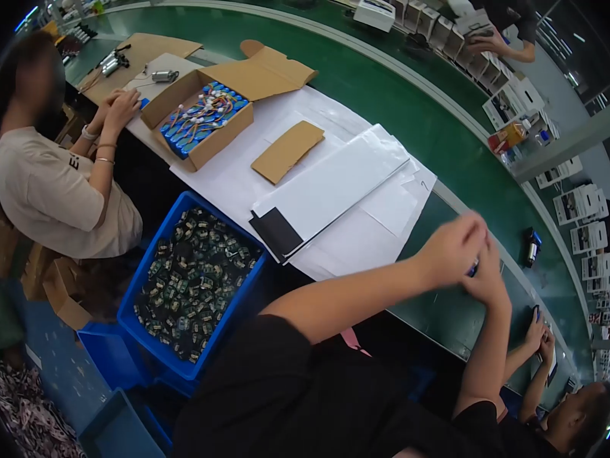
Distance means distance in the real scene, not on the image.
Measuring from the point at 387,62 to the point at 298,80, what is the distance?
0.336 m

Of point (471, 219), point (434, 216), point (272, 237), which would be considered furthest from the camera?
point (434, 216)

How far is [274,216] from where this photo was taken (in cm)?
41.2

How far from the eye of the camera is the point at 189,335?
1.625ft

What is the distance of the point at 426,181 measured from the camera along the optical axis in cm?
50.1

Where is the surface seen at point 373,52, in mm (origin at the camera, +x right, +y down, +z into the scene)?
(221, -588, 586)

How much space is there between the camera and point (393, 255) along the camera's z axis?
44.7 centimetres

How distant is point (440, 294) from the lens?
48.3 cm

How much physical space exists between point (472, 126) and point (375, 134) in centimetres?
42.2

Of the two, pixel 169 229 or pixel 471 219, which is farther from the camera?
pixel 169 229

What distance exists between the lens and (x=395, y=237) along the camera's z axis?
1.481 ft

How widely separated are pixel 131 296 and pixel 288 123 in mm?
581

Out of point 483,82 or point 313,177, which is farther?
point 483,82

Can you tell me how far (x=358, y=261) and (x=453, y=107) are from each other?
0.627 metres

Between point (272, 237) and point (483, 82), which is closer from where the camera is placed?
point (272, 237)

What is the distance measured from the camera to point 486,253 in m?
0.369

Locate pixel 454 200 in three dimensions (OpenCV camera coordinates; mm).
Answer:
(369, -75, 491)

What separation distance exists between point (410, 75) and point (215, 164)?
0.656m

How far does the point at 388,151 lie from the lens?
47.9cm

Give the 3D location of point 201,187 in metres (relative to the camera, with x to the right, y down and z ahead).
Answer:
(-0.206, -0.083, 0.428)

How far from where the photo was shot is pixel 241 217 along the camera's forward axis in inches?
16.70

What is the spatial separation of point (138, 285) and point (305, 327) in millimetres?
474

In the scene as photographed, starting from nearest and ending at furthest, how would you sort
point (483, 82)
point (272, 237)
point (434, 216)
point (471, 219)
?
point (471, 219) → point (272, 237) → point (434, 216) → point (483, 82)
